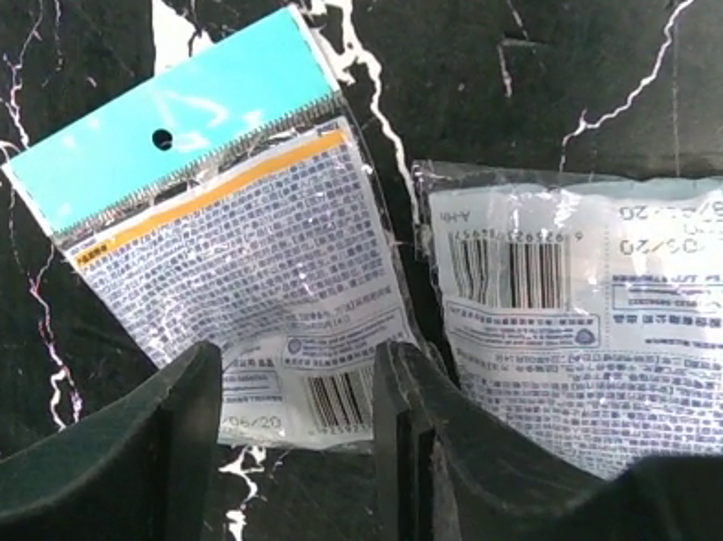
- depth from camera for point (689, 164)
A rough figure will do.
- roughly 14cm
- What's the distance to point (327, 110) from the camera position? A rough figure will do.
- roughly 15cm
- Can you tell how far point (193, 186) is from the camera? A rough figure will do.
- roughly 16cm
- From the camera, how far is point (500, 123)? A rough figure will do.
- roughly 14cm
- Work out how far point (193, 186) is from point (689, 164). A rough figure will do.
- roughly 10cm
- how far away is point (0, 15) from the camera in this shot
A rough figure will do.
- roughly 16cm
